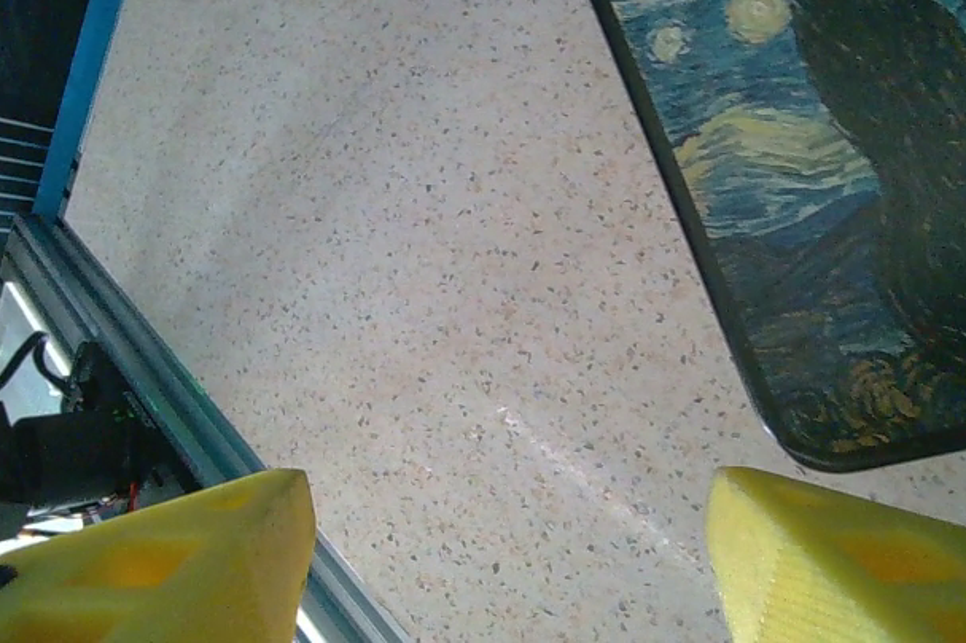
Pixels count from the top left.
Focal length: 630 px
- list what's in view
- Two yellow gripper fingers, a speckled surface, a dark-edged item with a swirly painting print, a metal rail, a blue strip, and some black hardware with cables.
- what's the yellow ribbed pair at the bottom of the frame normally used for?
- They're gripper fingers, used for grasping and holding objects.
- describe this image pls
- A wrist-camera style view looks down on a pale speckled surface, with two yellow gripper fingers at the bottom, a dark-rimmed item with a swirling painted night sky at the right, and a metal rail with black hardware at the left.
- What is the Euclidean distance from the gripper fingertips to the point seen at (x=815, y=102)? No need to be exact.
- 103 mm
